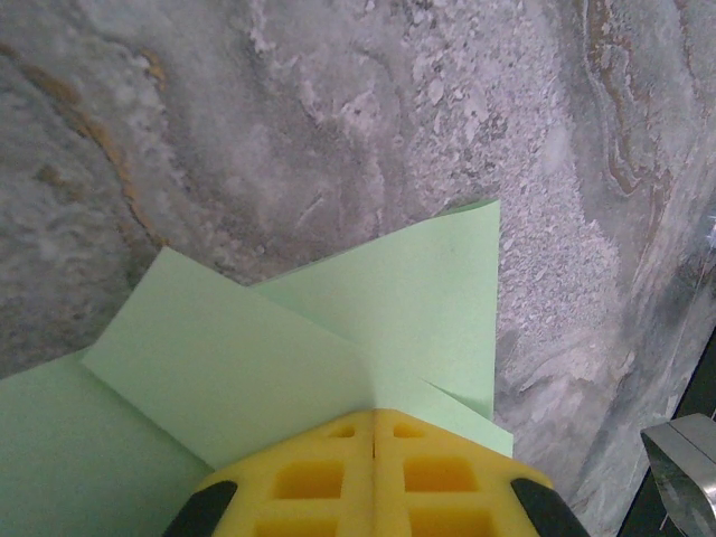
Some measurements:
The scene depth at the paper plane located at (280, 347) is 7.1 cm.
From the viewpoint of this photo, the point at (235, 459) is 7.2 cm away.
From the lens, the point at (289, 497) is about 6.9 cm away.
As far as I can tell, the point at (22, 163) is 4.4 cm from the camera.
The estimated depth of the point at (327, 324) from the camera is 7.7 cm.
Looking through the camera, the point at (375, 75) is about 6.9 cm away.
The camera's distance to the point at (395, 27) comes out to 6.8 cm.
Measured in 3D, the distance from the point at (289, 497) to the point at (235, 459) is 1.1 cm.
